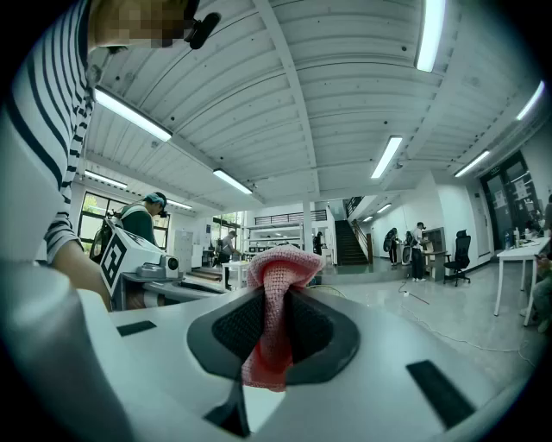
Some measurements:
What depth would a depth sensor at the camera report for point (260, 114)?
147 centimetres

From this vantage point, how far off is point (200, 278)?
407 centimetres

Estimate the distance from the camera to point (349, 113).
138 centimetres

